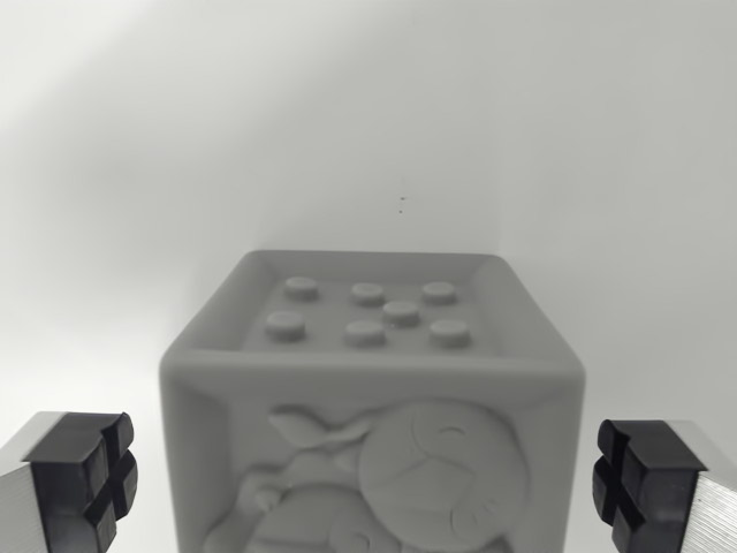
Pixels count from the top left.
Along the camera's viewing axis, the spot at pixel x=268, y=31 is 11.2 cm out.
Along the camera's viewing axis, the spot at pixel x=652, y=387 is 13.4 cm out.
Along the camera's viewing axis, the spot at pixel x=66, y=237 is 12.5 cm out.
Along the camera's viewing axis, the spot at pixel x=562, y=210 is 12.2 cm out.
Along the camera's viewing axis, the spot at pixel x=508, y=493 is 8.0 cm out.
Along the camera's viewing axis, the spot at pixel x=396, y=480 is 8.1 cm out.
